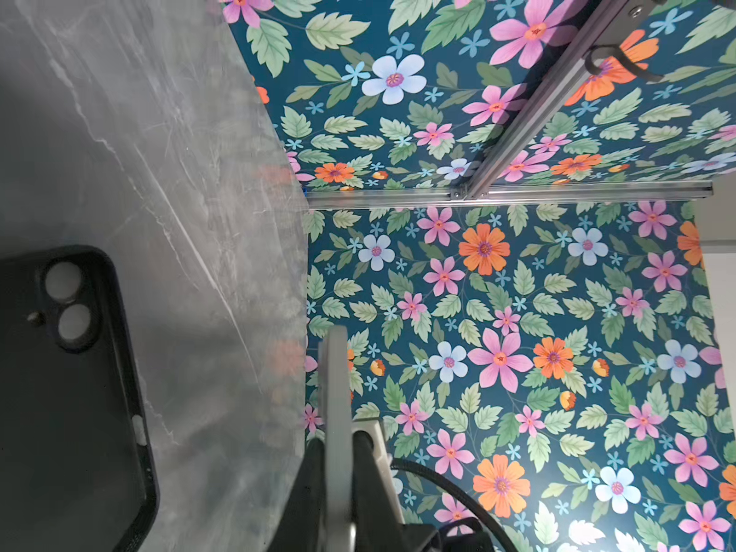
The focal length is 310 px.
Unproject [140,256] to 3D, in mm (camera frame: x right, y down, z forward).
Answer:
(-134, -11, 169)

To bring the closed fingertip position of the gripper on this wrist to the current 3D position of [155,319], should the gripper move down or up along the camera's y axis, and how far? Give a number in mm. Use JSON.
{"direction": "up", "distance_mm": 27}

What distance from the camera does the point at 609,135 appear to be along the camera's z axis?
57.7 cm

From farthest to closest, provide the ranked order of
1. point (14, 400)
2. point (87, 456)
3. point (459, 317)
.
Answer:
point (459, 317) → point (87, 456) → point (14, 400)

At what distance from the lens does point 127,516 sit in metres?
0.156

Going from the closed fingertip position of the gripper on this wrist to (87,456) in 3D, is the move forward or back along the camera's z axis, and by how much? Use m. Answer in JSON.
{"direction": "forward", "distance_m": 0.038}

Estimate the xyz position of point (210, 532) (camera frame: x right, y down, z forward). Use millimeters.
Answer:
(-135, 206, 249)

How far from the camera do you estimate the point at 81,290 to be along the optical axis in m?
0.129

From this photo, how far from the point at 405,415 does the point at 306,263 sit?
0.406 metres

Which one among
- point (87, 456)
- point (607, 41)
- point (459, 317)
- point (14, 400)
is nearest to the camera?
point (14, 400)

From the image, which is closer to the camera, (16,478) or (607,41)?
(16,478)

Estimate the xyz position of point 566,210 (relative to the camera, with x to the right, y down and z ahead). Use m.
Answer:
(0.478, -0.149, 0.797)

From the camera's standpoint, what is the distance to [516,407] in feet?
2.410

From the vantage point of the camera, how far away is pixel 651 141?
60.3 cm

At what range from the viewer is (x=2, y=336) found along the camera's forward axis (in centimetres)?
9.8

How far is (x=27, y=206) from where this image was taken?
10.7 centimetres

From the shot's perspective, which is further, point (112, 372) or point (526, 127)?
point (526, 127)

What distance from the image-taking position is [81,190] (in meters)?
0.130

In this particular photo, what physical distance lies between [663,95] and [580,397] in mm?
561

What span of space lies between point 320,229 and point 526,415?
2.085 ft

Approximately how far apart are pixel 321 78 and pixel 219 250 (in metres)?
0.282

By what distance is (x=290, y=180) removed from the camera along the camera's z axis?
54.4 cm

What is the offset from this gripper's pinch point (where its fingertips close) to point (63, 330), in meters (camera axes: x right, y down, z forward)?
(-0.122, -0.030, 0.028)

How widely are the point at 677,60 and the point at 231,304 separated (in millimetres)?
606

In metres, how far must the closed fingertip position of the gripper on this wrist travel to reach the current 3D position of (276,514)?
0.465

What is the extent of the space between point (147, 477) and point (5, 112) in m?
0.179
